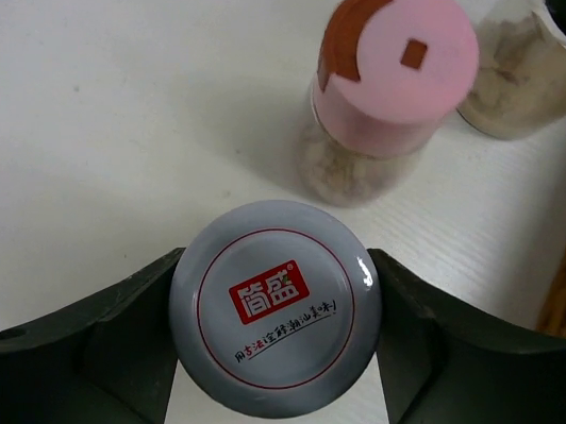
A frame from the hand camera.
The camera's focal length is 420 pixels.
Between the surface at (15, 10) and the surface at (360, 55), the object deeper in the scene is the surface at (15, 10).
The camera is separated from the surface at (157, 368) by 11.3 centimetres.
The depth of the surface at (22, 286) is 22.0 centimetres.
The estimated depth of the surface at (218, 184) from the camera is 22.6 centimetres.
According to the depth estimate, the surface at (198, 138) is 23.0 centimetres from the camera.
